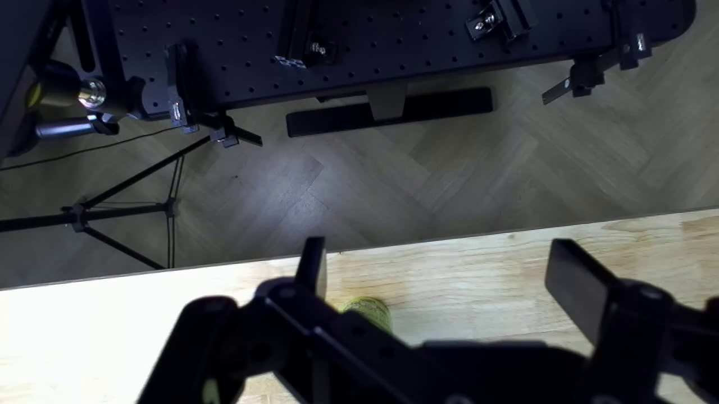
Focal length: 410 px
1. Which of these two is further from the camera: the table near (471, 281), point (382, 334)?
the table near (471, 281)
2. Point (545, 267) is how far from the camera? Round it. Don't use digits.
fifty-five centimetres
3. Say the depth of point (136, 123). Round it. Don't use digits.
one hundred twenty-nine centimetres
